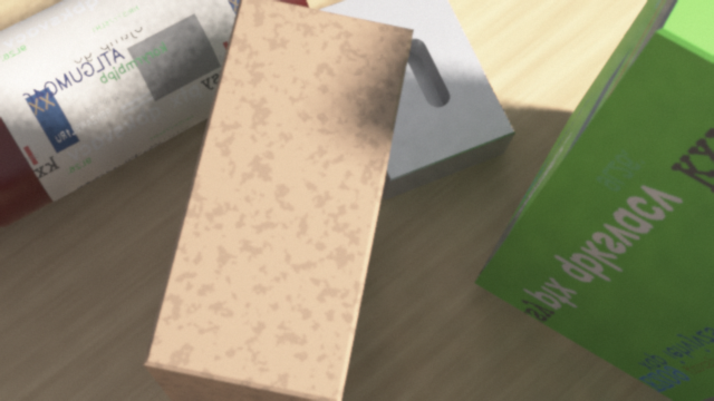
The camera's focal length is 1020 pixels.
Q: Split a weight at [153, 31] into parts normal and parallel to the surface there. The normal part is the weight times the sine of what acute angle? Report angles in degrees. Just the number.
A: 75
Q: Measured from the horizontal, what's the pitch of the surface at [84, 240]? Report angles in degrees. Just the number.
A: 0
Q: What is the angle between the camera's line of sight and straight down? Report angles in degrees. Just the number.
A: 19
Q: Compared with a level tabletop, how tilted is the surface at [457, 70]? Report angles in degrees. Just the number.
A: 0
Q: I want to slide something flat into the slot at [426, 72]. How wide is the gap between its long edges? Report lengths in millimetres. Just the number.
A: 8
